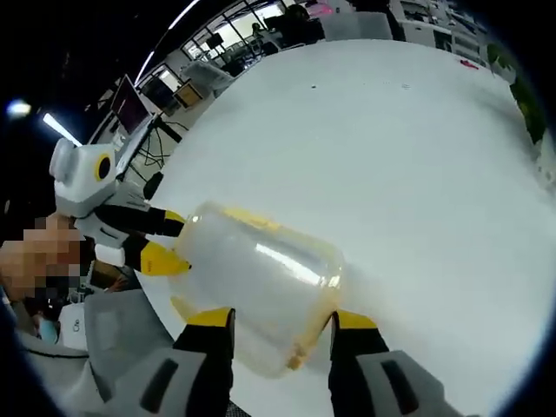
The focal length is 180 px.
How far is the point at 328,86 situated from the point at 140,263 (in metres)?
0.459

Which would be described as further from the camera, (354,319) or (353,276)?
(353,276)

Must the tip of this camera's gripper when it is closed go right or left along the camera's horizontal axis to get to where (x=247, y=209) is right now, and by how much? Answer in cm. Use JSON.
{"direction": "left", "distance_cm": 5.8}

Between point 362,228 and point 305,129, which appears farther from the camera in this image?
point 305,129

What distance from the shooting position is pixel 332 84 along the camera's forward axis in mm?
319

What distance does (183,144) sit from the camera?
1.801ft

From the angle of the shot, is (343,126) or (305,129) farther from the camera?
(305,129)

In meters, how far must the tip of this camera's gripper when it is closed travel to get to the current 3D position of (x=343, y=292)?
0.066

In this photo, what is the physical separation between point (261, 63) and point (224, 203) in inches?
33.24

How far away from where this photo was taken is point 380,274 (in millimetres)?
155

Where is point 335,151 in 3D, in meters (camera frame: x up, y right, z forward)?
(0.098, 0.080, 0.237)

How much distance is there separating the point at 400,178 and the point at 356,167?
0.193 feet

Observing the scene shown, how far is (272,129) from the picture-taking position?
0.326 metres

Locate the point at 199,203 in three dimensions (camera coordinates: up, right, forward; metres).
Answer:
(0.033, -0.155, 0.333)

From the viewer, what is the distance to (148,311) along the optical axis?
0.286m

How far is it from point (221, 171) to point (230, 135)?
12.1cm

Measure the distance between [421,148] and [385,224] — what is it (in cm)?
13.1

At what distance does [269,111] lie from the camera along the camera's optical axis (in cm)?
36.6

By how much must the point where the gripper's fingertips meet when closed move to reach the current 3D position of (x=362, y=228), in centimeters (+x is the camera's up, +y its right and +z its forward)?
(4.7, 7.8, 5.4)

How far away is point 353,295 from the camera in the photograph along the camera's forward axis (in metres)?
0.159

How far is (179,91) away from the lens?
10.143ft

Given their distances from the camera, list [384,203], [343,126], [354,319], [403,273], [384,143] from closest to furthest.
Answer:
[354,319] < [403,273] < [384,203] < [384,143] < [343,126]

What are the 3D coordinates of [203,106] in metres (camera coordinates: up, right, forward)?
(2.452, -1.611, 3.126)

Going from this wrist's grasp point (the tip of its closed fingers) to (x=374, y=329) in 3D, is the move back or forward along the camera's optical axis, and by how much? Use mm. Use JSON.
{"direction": "back", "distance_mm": 56}

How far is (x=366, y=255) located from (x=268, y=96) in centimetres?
45.4

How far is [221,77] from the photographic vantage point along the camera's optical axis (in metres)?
1.086

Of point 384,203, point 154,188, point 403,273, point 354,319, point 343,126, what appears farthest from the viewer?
point 154,188
